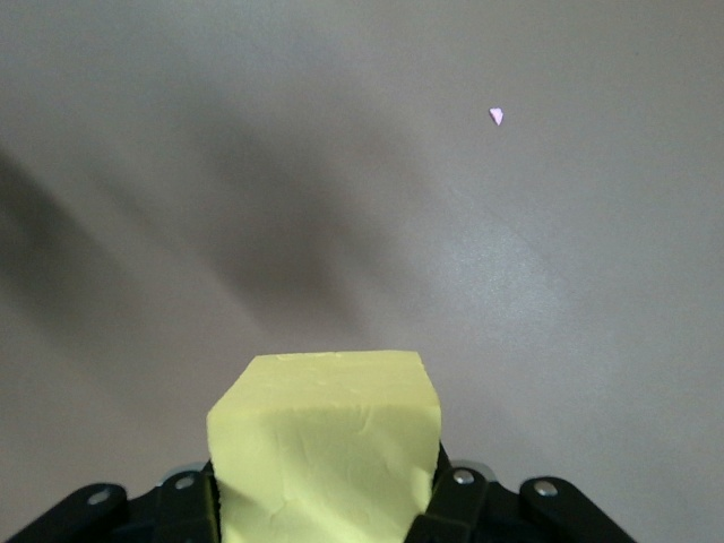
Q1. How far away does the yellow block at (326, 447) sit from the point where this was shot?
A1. 0.114 m

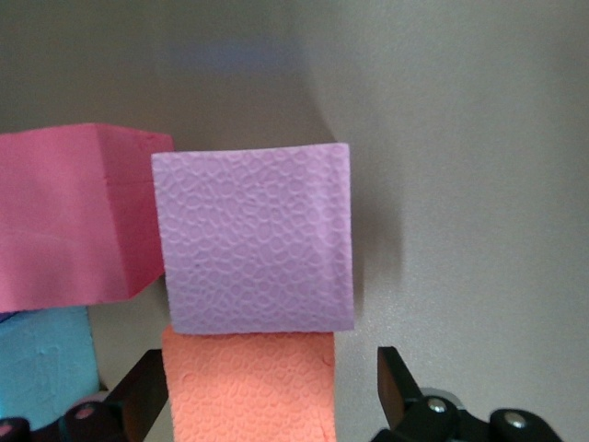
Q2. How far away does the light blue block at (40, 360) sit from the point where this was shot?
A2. 0.152 m

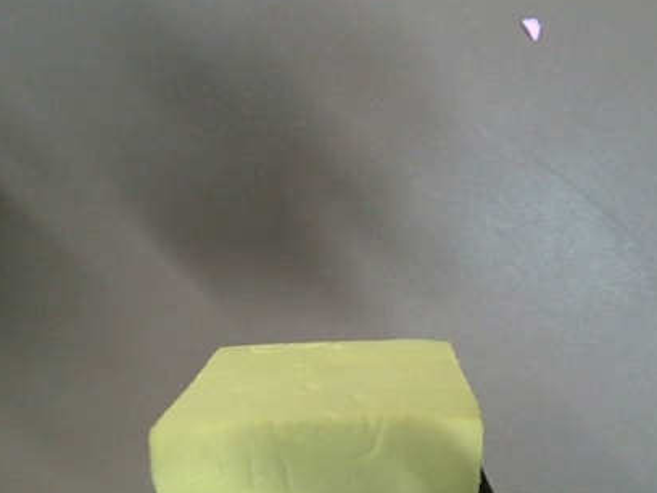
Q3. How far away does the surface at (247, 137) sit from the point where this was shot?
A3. 0.305 m

